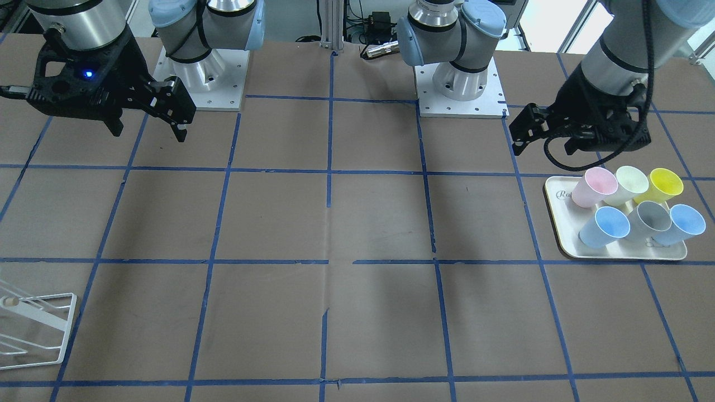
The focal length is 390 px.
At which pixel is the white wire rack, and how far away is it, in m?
(34, 330), 0.743 m
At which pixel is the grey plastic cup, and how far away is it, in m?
(647, 220), 0.884 m
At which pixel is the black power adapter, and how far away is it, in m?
(379, 25), 2.224 m
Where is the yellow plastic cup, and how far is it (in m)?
(663, 184), 0.934 m
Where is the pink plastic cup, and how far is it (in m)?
(595, 185), 0.931 m
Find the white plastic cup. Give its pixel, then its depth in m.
(632, 181), 0.935 m
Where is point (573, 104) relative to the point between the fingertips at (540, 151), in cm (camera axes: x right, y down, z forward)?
-2.1, -4.2, -13.5
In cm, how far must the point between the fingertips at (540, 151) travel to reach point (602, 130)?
17.7
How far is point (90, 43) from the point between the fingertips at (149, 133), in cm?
18.0
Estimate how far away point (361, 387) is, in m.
0.73
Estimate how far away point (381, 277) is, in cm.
83.9
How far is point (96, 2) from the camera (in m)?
0.37
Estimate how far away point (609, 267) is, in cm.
87.4
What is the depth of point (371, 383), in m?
0.74
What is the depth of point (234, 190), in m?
0.94
